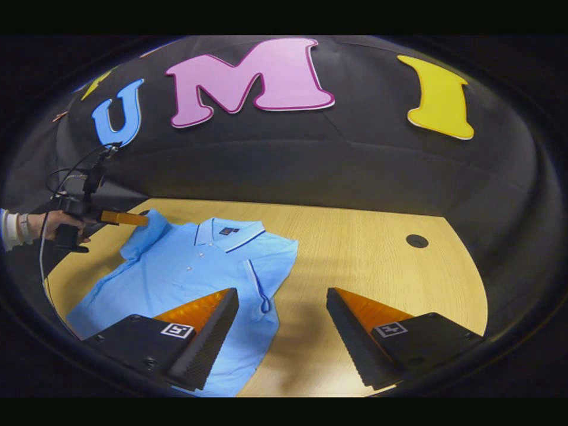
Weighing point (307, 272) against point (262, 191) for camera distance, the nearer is point (307, 272).
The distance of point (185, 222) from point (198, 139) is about 273 mm.
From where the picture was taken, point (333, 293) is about 129 mm away.
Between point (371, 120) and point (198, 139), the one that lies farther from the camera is point (198, 139).
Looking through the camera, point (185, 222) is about 471 mm away.
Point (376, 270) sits 293 mm from the camera.
